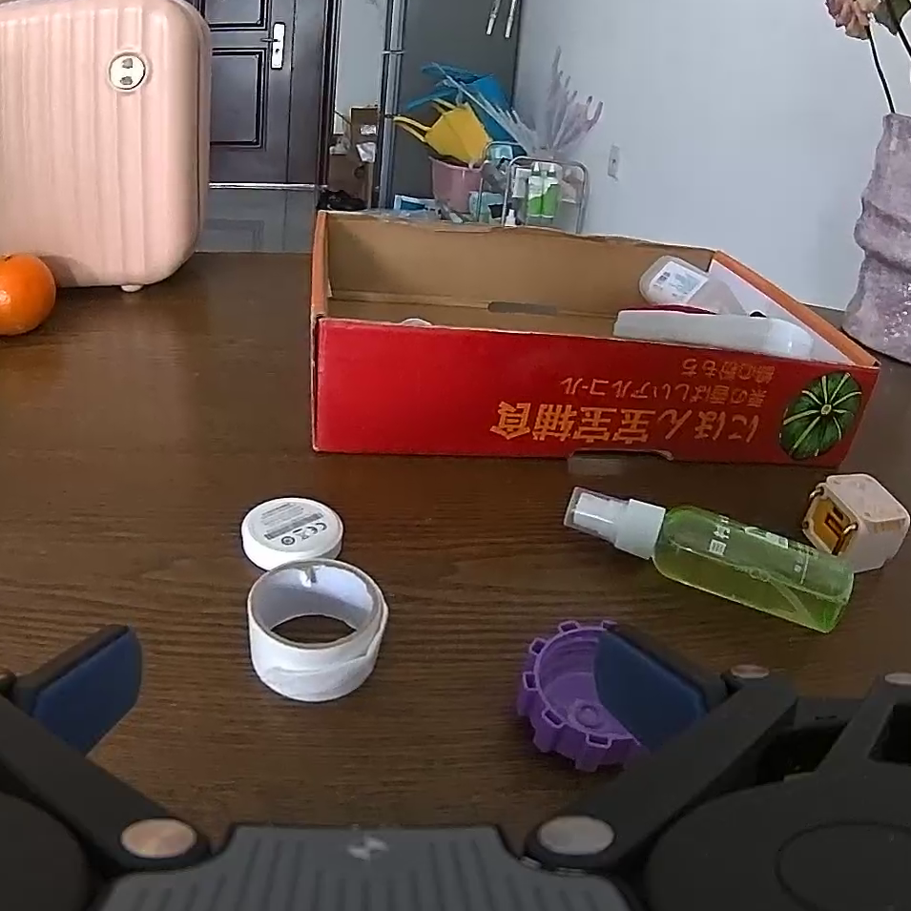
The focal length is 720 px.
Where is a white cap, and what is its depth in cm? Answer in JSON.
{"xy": [280, 532], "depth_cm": 28.2}
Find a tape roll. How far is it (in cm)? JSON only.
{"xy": [307, 588], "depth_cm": 24.8}
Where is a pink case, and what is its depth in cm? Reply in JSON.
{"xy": [79, 84], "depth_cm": 43.0}
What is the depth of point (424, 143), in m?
2.744
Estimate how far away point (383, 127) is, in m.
2.915
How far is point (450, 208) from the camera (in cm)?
265.4
